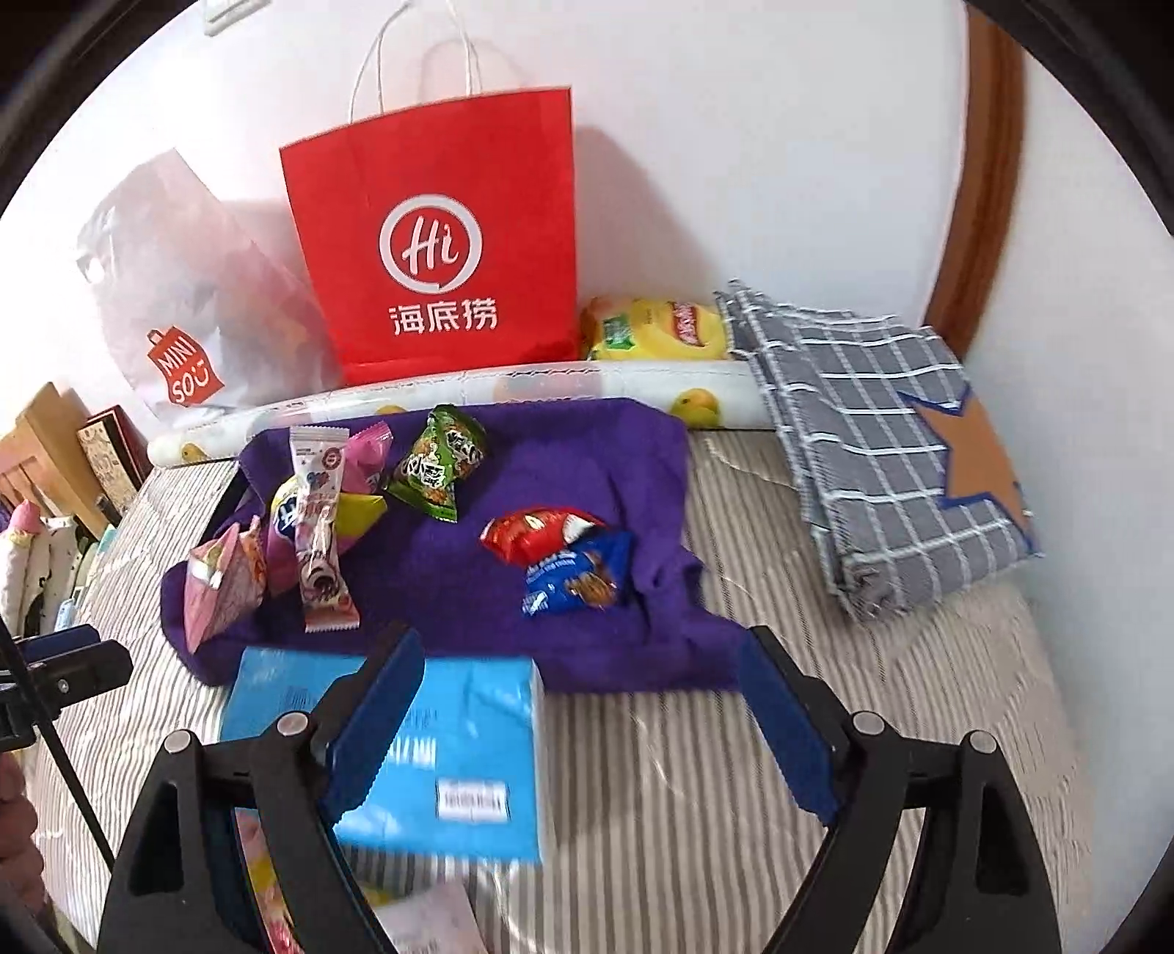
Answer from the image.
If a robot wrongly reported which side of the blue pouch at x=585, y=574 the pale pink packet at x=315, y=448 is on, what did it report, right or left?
right
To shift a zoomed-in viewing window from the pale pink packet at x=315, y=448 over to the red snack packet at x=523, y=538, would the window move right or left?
right
